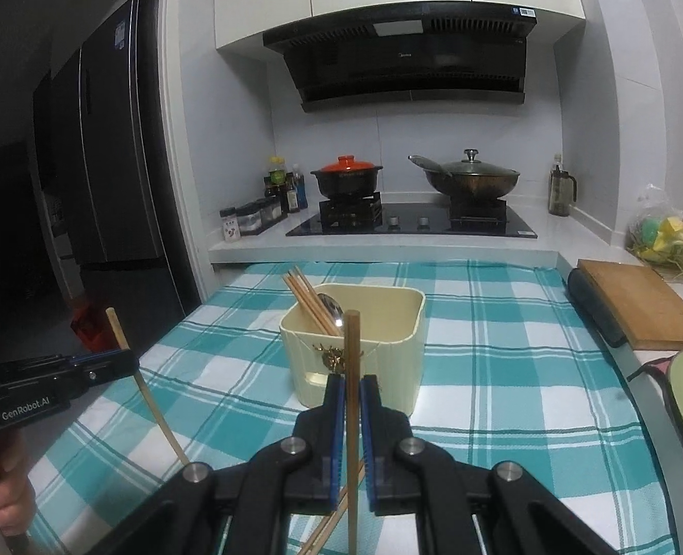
Compare the depth of the point at (302, 387) and the point at (556, 452); which is closer to the camera?
the point at (556, 452)
How far is the point at (148, 173) from me, looking through this camera? A rough figure will do.
0.83 metres
From where this photo was taken, how far away is the point at (597, 219)? A rough figure will do.
0.76 metres
What's the z-distance of the point at (232, 231) from the camera? A rough figure will do.
0.99 metres
am i right that the point at (489, 111) is further from camera than the point at (277, 33)
Answer yes or no.
yes
